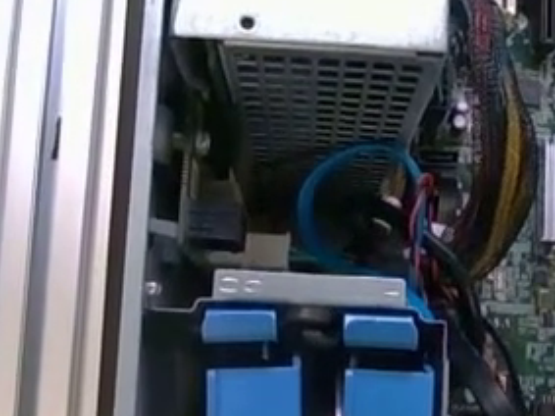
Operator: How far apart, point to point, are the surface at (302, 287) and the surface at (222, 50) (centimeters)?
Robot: about 5.7 centimeters
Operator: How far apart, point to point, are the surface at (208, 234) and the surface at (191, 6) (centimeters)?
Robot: about 5.3 centimeters
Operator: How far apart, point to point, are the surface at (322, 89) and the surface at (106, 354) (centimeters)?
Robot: about 8.5 centimeters
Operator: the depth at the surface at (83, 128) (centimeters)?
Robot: about 35.7 centimeters
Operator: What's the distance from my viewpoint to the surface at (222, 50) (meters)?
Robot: about 0.186 meters
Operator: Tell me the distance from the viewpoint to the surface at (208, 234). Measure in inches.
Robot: about 7.7 inches
